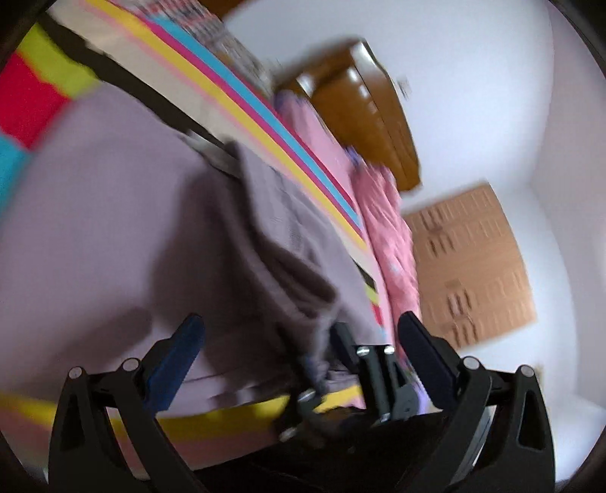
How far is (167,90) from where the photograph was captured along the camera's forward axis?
20.8 cm

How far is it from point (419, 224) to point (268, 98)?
257.9 centimetres

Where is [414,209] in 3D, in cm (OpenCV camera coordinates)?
(158.1, -56.6, 299.3)

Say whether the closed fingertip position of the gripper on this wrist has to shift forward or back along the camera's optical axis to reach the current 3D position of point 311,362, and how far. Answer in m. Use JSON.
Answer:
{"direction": "forward", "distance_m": 0.025}

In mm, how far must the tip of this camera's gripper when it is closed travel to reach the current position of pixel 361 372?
79

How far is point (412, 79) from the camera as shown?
131.9cm

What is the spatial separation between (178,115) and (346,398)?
0.498 m

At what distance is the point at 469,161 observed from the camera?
7.020ft

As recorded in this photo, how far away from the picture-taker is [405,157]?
2009 mm

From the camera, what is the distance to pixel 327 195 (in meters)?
0.616

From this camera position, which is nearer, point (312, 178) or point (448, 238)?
point (312, 178)

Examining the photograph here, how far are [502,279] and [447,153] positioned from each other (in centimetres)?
163.9

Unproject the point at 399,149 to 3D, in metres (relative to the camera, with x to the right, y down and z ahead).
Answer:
(0.902, -0.935, 1.902)

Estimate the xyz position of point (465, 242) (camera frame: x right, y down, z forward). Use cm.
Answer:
(206.4, -10.0, 245.1)

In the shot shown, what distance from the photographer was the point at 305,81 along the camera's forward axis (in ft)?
4.082

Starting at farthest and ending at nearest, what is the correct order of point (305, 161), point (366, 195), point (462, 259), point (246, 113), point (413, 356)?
point (462, 259) → point (366, 195) → point (305, 161) → point (246, 113) → point (413, 356)

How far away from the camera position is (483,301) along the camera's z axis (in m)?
2.154

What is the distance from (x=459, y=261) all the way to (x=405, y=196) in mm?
1068

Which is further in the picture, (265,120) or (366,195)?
(366,195)

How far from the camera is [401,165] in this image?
210.0cm

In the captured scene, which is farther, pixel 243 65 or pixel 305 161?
pixel 243 65

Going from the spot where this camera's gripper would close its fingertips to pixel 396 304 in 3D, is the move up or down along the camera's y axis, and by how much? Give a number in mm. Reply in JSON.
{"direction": "down", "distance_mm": 274}

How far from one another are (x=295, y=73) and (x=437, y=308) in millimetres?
2815

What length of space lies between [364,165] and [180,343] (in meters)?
1.730

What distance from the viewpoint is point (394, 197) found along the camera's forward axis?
1.464 meters

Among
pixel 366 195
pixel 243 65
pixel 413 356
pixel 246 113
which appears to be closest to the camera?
pixel 413 356

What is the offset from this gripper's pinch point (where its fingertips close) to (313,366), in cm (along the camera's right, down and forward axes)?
(0.8, 4.9, 2.5)
